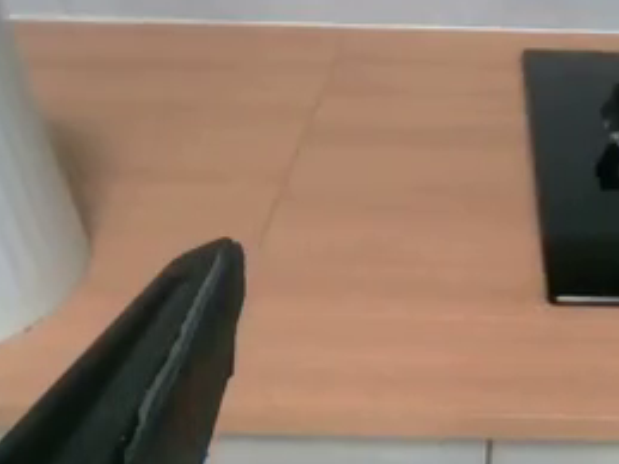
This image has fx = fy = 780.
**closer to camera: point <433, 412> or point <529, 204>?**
point <433, 412>

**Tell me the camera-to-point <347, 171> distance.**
0.620 m

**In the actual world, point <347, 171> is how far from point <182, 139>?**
0.147 m

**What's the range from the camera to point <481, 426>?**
0.412 m

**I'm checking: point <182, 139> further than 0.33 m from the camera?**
yes

